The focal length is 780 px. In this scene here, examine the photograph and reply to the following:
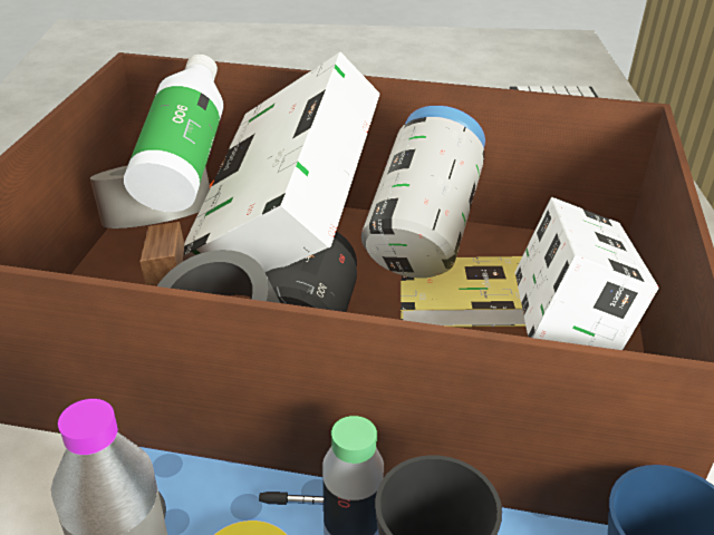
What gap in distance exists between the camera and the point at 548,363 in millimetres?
512

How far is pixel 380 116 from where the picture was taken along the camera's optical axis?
86.3 cm

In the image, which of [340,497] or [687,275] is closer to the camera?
[340,497]

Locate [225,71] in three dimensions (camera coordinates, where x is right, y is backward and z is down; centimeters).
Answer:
(-14.5, -86.6, -21.7)

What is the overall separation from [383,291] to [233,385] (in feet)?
0.882

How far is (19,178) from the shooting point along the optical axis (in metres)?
0.712

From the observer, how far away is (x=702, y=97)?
120.0 cm

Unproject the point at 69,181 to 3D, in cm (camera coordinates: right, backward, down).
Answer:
(-29.4, -80.0, -8.8)

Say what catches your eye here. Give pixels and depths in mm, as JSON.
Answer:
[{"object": "box", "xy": [582, 280], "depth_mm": 523}, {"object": "block", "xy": [161, 251], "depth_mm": 668}, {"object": "jar", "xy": [425, 193], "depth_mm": 668}]

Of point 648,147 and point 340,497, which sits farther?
point 648,147

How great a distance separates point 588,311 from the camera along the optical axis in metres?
0.531

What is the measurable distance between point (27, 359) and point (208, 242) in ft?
0.591

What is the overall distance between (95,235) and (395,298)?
1.126 ft

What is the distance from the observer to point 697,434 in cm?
52.4

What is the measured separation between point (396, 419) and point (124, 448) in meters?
0.200

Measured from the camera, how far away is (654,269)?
0.749 metres

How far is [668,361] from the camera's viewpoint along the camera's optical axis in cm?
49.5

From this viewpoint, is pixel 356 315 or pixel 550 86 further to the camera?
pixel 550 86
